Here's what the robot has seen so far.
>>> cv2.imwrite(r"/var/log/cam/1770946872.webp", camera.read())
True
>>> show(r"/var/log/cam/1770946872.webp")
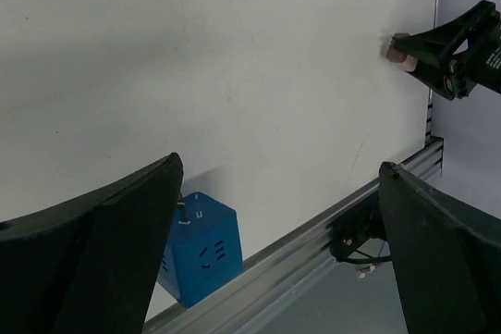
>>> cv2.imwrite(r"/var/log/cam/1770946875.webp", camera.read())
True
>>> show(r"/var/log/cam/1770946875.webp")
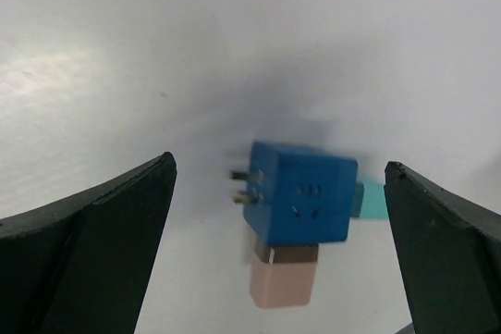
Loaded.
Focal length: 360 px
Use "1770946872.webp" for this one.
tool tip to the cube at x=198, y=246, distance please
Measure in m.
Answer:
About 0.157 meters straight-line.
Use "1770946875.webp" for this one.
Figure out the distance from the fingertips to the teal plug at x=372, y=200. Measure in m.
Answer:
Approximately 0.133 meters.
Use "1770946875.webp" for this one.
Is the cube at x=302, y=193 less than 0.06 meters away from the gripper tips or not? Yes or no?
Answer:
no
